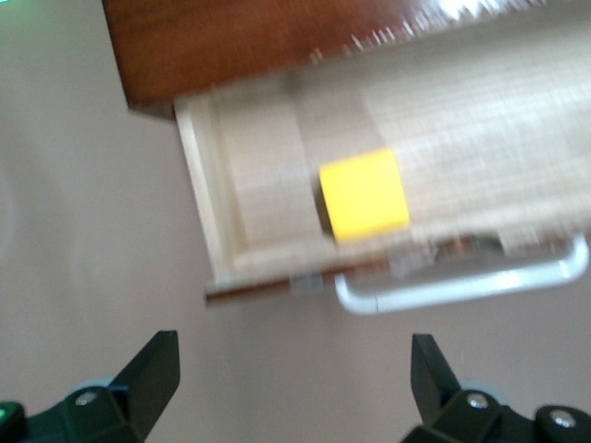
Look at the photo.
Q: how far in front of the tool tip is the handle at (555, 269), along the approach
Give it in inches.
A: 3.5
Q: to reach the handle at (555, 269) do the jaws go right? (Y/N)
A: Y
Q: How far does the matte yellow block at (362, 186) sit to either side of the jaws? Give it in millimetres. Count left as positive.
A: -35
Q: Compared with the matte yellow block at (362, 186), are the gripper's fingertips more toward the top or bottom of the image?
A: bottom
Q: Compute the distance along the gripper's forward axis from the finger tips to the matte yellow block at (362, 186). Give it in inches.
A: 3.6
